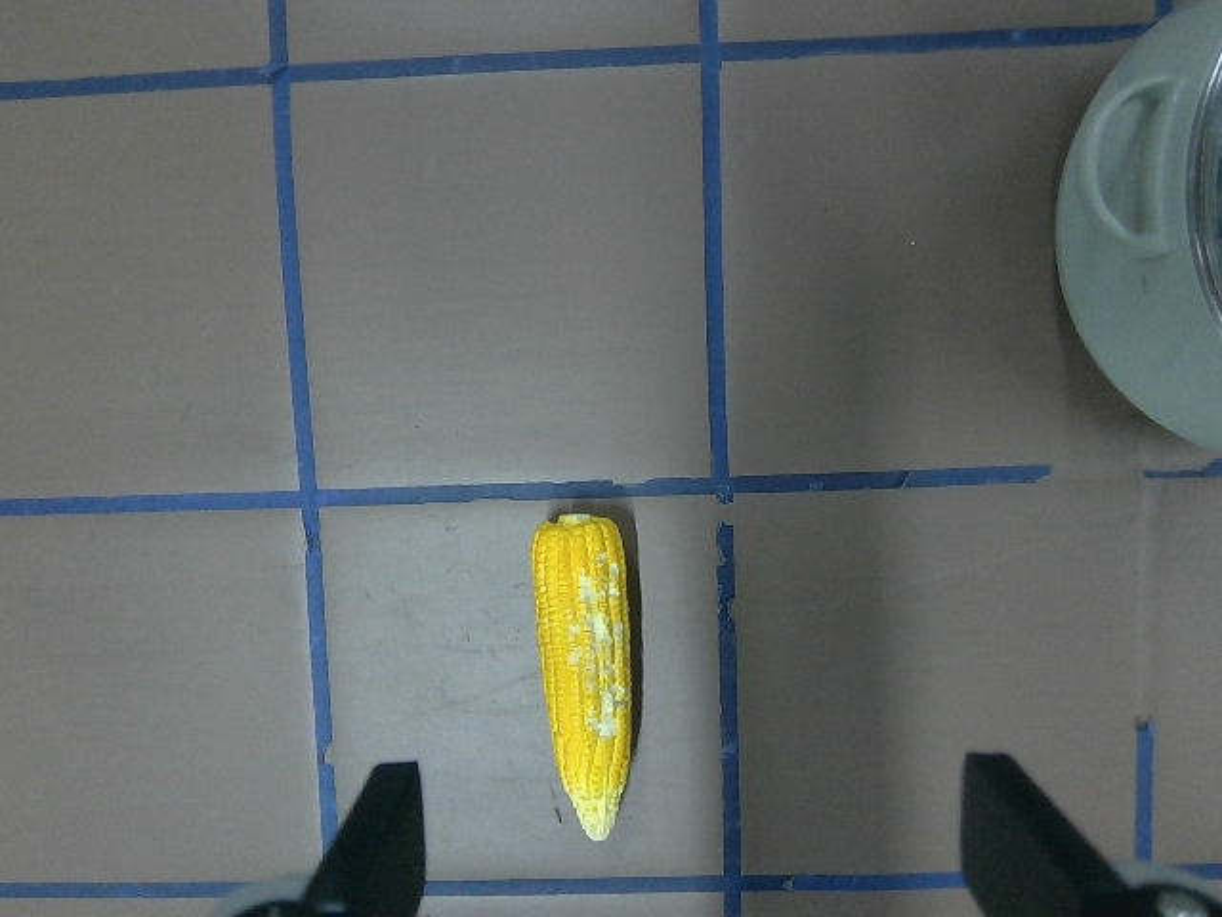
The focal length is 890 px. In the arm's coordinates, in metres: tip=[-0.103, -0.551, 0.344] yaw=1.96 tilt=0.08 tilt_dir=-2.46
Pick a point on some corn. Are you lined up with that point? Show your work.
Corn: at (579, 564)
Going straight down, the gripper lands at: (656, 536)
Offset right in the image ≈ -0.041 m
Offset up in the image ≈ -0.008 m
Image right, in the arm's axes = (cos(yaw), sin(yaw)) = (cos(1.96), sin(1.96)) = (-0.379, 0.925)
Image up, in the arm's axes = (-sin(yaw), cos(yaw)) = (-0.925, -0.379)
Move = offset right × image right + offset up × image up = -0.041 × (-0.379, 0.925) + (-0.008) × (-0.925, -0.379) = (0.023, -0.035) m
Goal = tip + move = (-0.103, -0.551) + (0.023, -0.035) = (-0.080, -0.586) m
Length of the move = √(0.023² + (-0.035)²) = 0.042 m
Lined up (within 0.02 m)? 0.042 ≥ 0.02, so no
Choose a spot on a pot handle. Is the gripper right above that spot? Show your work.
Pot handle: at (1156, 90)
Going straight down, the gripper lands at: (656, 536)
Offset right in the image ≈ 0.212 m
Offset up in the image ≈ 0.200 m
Image right, in the arm's axes = (cos(yaw), sin(yaw)) = (cos(1.96), sin(1.96)) = (-0.379, 0.925)
Image up, in the arm's axes = (-sin(yaw), cos(yaw)) = (-0.925, -0.379)
Move = offset right × image right + offset up × image up = 0.212 × (-0.379, 0.925) + 0.200 × (-0.925, -0.379) = (-0.265, 0.120) m
Goal = tip + move = (-0.103, -0.551) + (-0.265, 0.120) = (-0.368, -0.431) m
Length of the move = √((-0.265)² + 0.120²) = 0.291 m
Lined up (within 0.02 m)? 0.291 ≥ 0.02, so no
